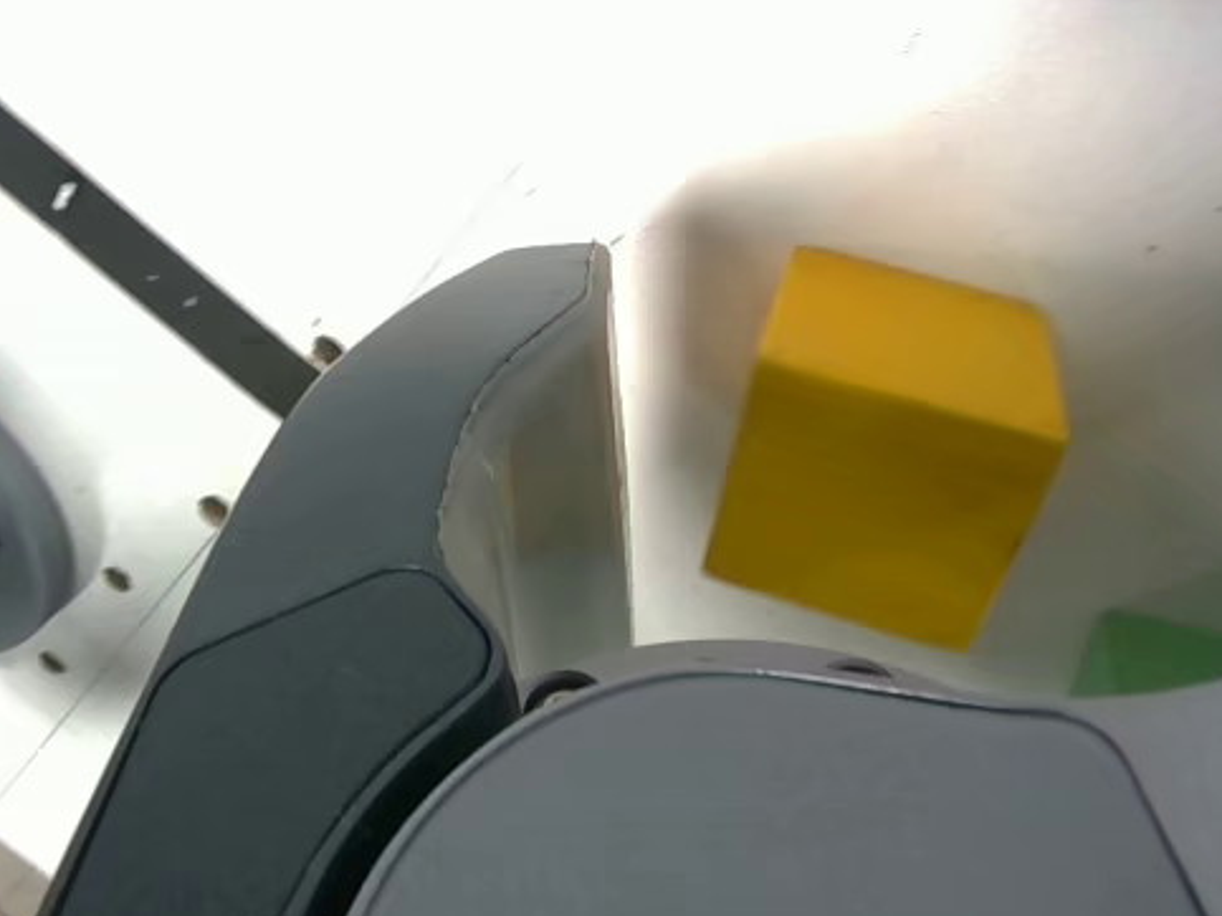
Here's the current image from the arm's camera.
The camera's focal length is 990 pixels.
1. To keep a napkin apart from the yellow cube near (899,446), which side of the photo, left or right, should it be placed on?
left
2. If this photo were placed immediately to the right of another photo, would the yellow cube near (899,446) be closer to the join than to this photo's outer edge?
no
